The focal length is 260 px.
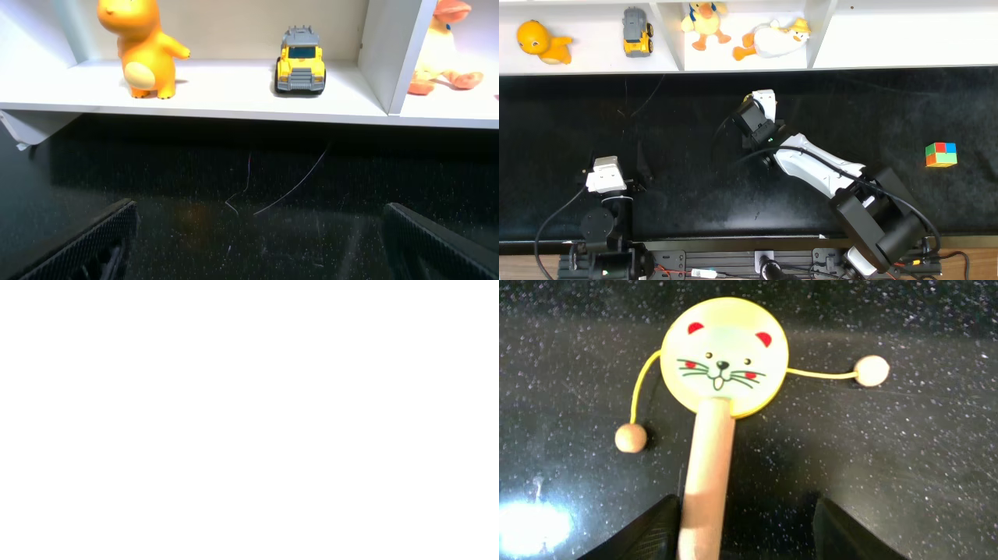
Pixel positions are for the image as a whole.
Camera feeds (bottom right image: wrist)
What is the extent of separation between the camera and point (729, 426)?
0.085m

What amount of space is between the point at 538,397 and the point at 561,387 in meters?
0.012

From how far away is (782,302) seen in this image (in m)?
0.107

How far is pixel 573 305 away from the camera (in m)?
0.115

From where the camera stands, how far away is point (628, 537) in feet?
0.209

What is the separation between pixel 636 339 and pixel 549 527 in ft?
0.281

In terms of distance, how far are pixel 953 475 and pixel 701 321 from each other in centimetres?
10.6

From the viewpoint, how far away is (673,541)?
8.1 centimetres

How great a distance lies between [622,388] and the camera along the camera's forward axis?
0.354ft

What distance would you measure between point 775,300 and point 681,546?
100 millimetres

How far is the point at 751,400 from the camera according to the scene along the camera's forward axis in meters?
0.084

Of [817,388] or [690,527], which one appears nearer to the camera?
[690,527]

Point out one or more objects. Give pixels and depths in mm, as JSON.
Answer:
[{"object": "rattle drum", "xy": [726, 358], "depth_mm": 83}, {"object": "black table", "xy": [920, 475], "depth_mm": 95}]

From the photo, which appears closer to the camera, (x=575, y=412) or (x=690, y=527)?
(x=690, y=527)

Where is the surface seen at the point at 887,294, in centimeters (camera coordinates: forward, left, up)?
(10.5, -5.8, 5.3)

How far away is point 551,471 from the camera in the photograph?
0.347 ft

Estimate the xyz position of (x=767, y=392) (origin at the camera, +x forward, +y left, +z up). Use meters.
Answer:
(0.084, -0.007, 0.010)
